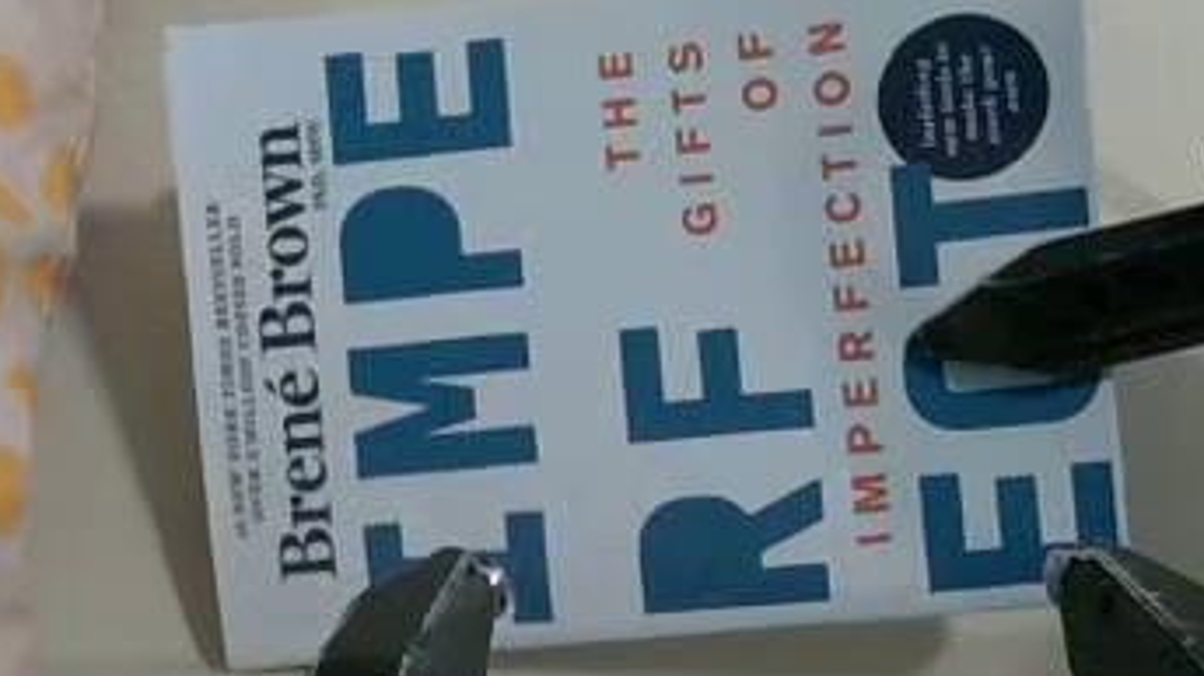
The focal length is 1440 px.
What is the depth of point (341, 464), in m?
0.29
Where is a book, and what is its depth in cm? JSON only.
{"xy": [565, 278], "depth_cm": 29.0}
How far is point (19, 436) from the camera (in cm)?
27.1
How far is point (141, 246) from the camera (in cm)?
34.2
